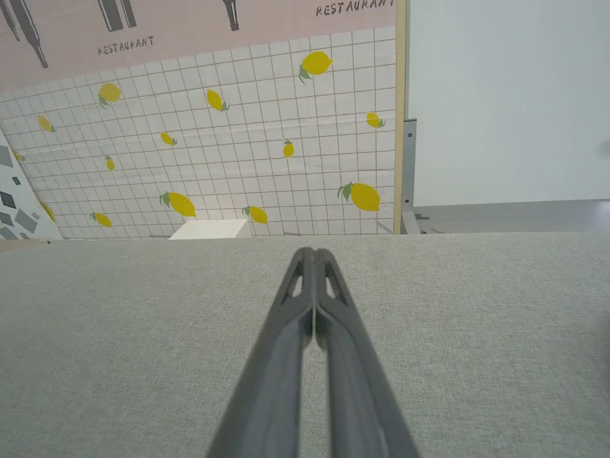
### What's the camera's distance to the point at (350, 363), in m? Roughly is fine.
0.07m from the camera.

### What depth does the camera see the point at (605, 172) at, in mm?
The point at (605, 172) sits about 902mm away.

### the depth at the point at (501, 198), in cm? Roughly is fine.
I'd say 100cm.

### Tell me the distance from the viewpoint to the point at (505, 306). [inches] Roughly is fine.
It's 10in away.

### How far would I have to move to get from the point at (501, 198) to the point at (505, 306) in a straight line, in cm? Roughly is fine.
About 88cm apart.

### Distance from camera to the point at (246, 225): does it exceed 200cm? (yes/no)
No

